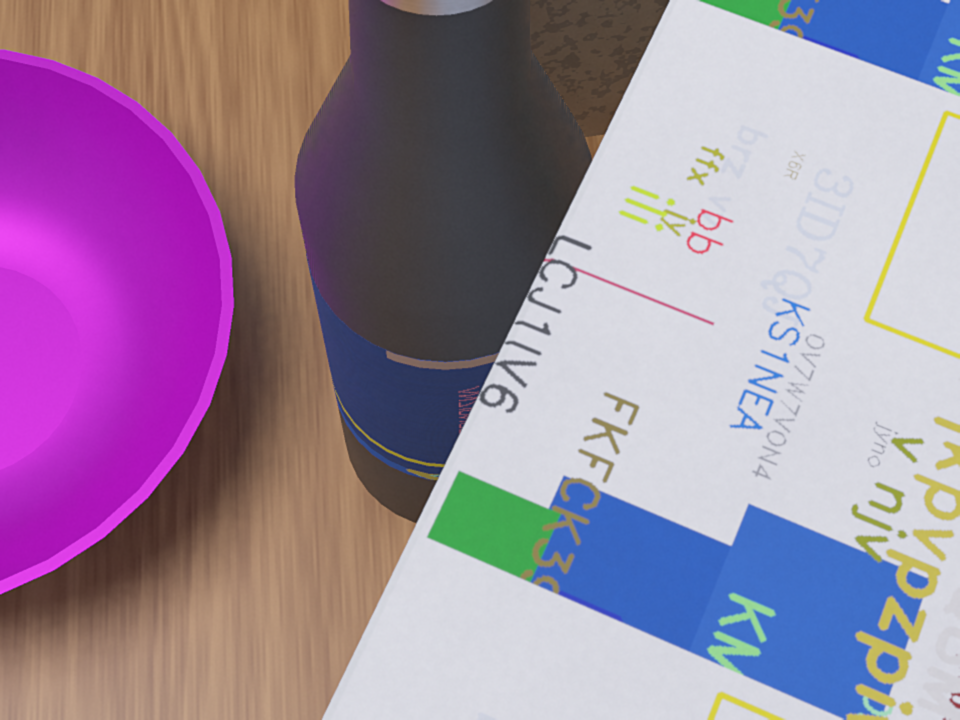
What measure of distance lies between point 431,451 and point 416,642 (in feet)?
0.783

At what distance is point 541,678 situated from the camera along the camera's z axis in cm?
13.9

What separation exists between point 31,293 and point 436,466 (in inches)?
5.65

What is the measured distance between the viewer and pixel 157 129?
433mm

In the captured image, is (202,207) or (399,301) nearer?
(399,301)

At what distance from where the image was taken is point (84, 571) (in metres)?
0.429

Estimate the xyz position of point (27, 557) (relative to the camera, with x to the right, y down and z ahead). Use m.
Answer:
(-0.115, 0.050, 0.406)

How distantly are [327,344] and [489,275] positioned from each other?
7.4 centimetres

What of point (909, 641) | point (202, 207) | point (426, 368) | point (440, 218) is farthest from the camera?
point (202, 207)

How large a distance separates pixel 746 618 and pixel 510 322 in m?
0.181

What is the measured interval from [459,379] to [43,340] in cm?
16.5

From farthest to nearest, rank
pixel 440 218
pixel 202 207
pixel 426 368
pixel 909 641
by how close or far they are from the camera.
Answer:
pixel 202 207 > pixel 426 368 > pixel 440 218 > pixel 909 641

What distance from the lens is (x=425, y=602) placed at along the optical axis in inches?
5.58

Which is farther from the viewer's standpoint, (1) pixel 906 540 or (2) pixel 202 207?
(2) pixel 202 207

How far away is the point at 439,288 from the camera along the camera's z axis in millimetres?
303

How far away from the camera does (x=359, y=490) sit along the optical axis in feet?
1.439

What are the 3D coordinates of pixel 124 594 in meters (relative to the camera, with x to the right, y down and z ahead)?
(-0.095, 0.063, 0.427)

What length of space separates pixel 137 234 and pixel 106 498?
0.080 metres

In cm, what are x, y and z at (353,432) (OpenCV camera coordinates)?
(-3.2, 1.8, 40.1)

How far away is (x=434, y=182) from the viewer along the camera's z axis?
283 mm

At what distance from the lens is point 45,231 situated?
462 mm

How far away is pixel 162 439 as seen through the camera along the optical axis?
1.373 feet

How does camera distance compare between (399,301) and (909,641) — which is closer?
(909,641)
